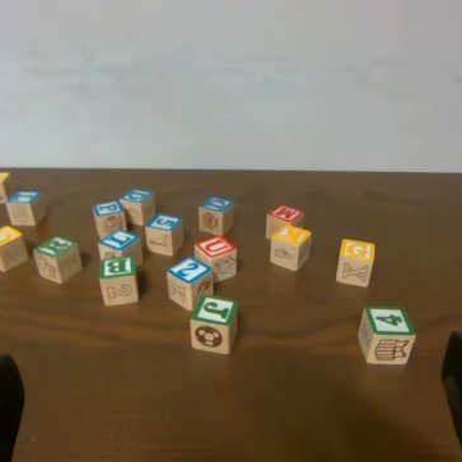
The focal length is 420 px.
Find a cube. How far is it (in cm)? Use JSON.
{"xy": [213, 325], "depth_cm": 30.8}
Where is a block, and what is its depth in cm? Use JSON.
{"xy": [386, 335], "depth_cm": 29.6}
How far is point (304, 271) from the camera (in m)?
0.410
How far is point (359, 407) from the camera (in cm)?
27.9
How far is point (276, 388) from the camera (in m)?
0.293
